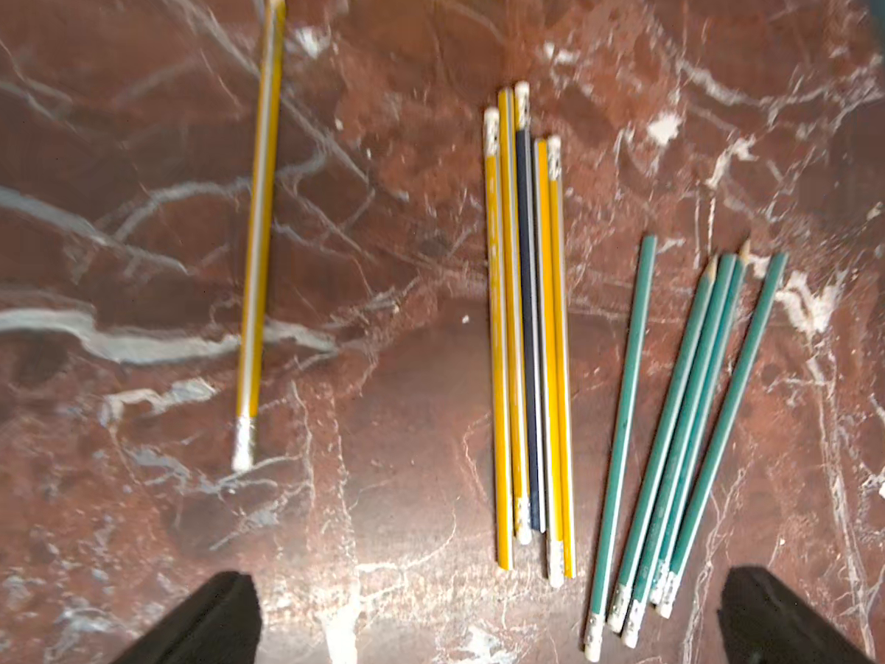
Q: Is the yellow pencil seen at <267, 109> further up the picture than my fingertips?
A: Yes.
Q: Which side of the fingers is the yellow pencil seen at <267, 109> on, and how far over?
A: Estimate: 3.4 inches left.
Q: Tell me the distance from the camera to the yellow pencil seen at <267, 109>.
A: Close to 7.6 inches.
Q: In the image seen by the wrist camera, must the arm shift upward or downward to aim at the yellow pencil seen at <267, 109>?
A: In the picture, up.
